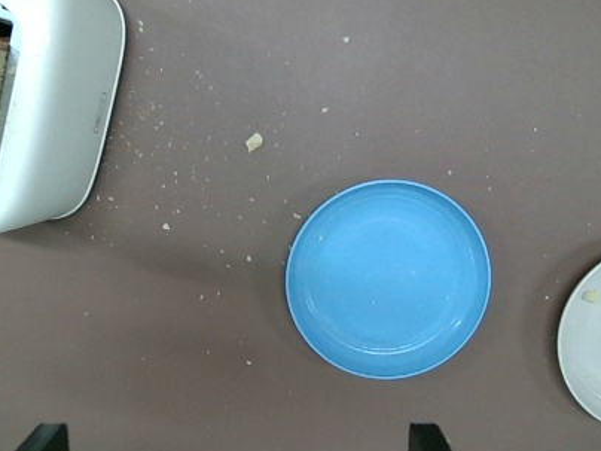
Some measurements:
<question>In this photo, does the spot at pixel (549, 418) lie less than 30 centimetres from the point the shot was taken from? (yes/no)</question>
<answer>no</answer>
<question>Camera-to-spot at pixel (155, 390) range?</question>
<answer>60.1 centimetres</answer>
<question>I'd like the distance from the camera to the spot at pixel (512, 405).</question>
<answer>60.8 centimetres</answer>
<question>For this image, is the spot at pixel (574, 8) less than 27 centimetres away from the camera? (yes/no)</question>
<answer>no</answer>
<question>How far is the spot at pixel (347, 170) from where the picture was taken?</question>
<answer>56.9 centimetres</answer>
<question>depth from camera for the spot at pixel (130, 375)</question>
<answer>59.8 centimetres</answer>
